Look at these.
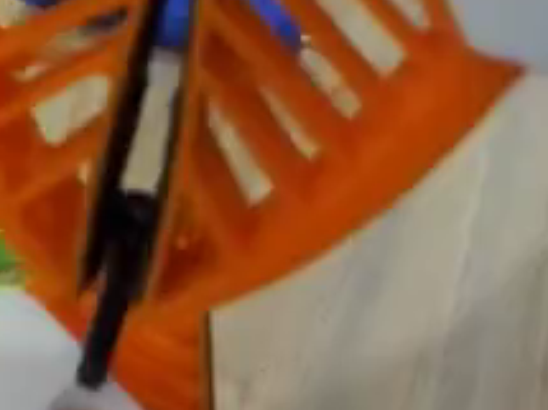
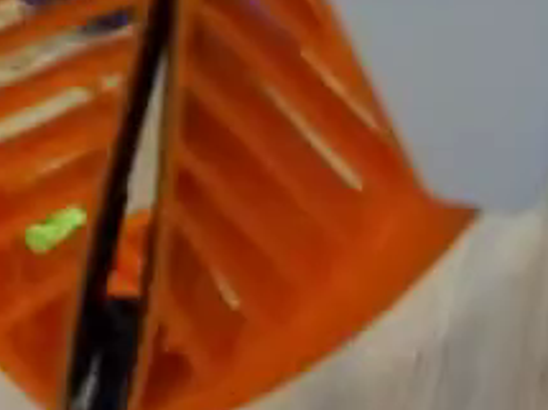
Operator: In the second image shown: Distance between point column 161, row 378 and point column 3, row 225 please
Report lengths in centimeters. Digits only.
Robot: 3.5
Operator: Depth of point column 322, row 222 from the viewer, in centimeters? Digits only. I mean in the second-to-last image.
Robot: 13.1
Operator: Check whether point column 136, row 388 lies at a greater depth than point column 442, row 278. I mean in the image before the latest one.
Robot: no
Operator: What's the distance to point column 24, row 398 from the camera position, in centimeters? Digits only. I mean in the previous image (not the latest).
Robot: 11.9
